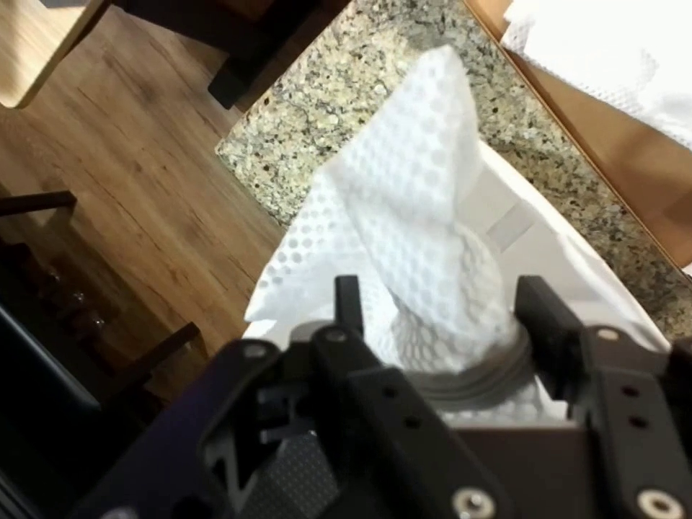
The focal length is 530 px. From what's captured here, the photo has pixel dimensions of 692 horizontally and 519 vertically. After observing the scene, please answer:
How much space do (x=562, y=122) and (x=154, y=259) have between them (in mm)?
1332

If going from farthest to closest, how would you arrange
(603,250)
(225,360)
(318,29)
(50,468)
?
(318,29), (50,468), (603,250), (225,360)

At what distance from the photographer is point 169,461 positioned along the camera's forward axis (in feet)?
0.281

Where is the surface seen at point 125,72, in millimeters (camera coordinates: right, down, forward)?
(-613, -521, 1474)

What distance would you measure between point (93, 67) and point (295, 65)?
1.203 m

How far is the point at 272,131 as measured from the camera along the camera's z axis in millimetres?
557

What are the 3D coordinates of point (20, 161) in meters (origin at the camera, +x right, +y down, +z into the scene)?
(-0.979, -0.294, 1.594)

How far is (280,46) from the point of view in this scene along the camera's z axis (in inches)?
52.04

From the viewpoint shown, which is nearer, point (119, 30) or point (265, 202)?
point (265, 202)

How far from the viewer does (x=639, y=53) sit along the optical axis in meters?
0.457

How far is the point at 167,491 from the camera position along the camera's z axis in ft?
0.263

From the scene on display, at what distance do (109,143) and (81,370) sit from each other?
27.55 inches

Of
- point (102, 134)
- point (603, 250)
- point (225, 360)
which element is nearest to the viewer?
point (225, 360)

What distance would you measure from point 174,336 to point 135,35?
83.2 centimetres

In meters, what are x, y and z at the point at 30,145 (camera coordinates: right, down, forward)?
(-0.938, -0.340, 1.576)

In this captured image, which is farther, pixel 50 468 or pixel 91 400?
pixel 91 400

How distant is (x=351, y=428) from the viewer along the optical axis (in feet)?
0.322

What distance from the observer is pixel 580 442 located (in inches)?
3.64

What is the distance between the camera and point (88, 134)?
1535 mm

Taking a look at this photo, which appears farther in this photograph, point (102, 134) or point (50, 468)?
point (102, 134)

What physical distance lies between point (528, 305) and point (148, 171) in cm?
152.7

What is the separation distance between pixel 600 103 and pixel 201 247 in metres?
1.243

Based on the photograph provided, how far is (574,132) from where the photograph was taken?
19.69 inches
